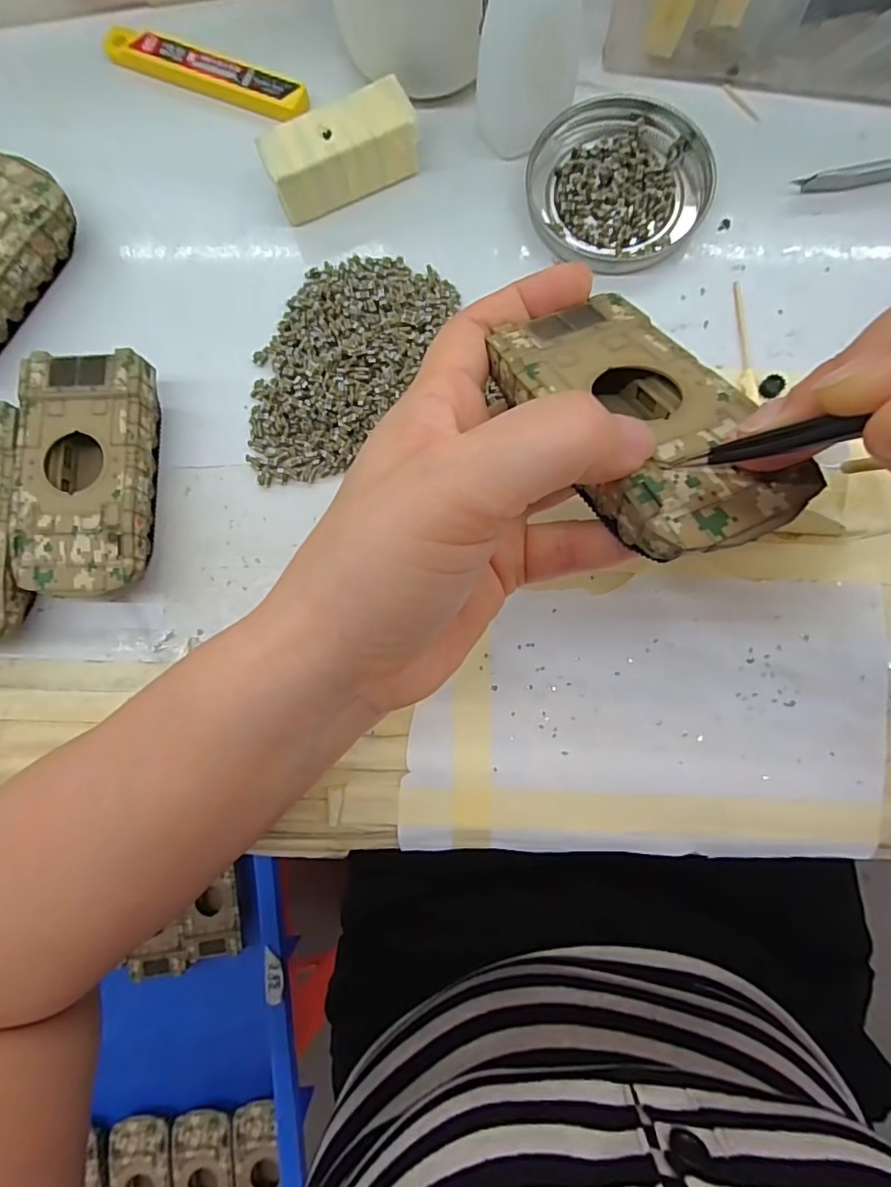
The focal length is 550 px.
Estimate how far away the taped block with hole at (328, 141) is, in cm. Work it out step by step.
Endpoints: (271, 183), (416, 119)
Actual size ≈ 6.9 cm
Apparent size = √((416 - 271)² + (183 - 119)²) = 158 px
Distance = focal length × actual size / apparent size = 550 × 6.9 / 158 = 24.0 cm
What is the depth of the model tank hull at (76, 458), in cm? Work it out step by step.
Endpoints: (92, 354), (78, 597)
Actual size ≈ 10.1 cm
Apparent size = √((92 - 78)² + (597 - 354)²) = 243 px
Distance = focal length × actual size / apparent size = 550 × 10.1 / 243 = 22.9 cm
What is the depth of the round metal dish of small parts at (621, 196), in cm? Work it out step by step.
Endpoints: (525, 185), (715, 185)
Actual size ≈ 8.5 cm
Apparent size = 715 - 525 = 190 px
Distance = focal length × actual size / apparent size = 550 × 8.5 / 190 = 24.6 cm
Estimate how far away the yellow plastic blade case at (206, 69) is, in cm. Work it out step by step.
Endpoints: (105, 37), (308, 109)
Actual size ≈ 10.2 cm
Apparent size = √((308 - 105)² + (109 - 37)²) = 215 px
Distance = focal length × actual size / apparent size = 550 × 10.2 / 215 = 26.1 cm
